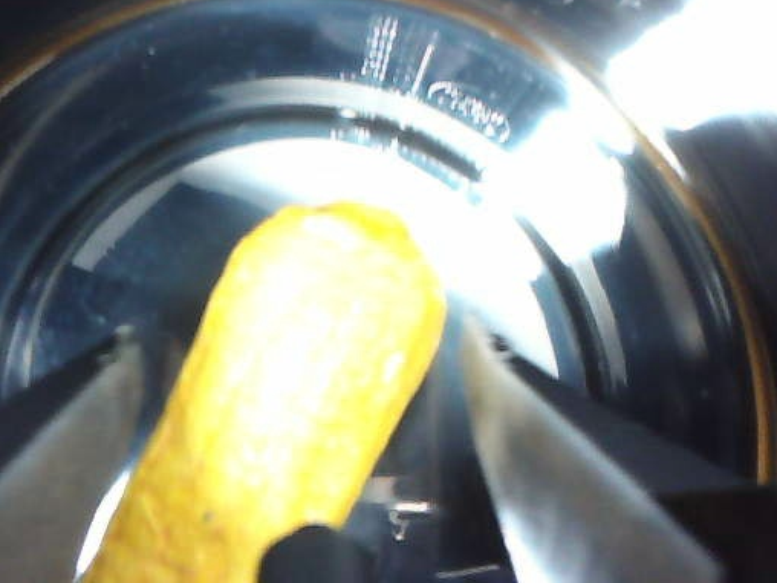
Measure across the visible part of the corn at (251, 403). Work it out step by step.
Actual span: about 3.8 cm
Endpoints: (179, 371), (377, 460)
Apparent span = sqrt((377 - 179)^2 + (460 - 371)^2) = 217 px
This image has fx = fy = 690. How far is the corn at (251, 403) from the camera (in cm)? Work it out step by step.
Distance = focal length * actual span / apparent span = 690 * 3.8 / 217 = 12.1 cm
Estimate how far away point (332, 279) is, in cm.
11.3
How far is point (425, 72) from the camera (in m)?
0.162
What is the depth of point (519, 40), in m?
0.152
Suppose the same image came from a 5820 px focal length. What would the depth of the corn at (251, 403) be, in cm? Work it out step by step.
Distance = focal length * actual span / apparent span = 5820 * 3.8 / 217 = 101.9 cm
